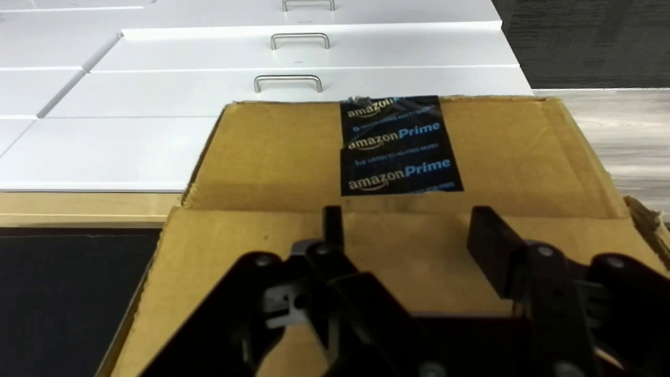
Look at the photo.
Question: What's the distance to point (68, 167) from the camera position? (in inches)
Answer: 20.3

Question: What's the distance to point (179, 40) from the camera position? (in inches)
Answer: 30.5

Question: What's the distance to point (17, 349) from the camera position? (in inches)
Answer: 13.7

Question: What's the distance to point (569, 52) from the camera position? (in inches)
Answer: 46.1

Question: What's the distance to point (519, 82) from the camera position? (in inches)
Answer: 24.2

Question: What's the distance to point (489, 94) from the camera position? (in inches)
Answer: 23.6

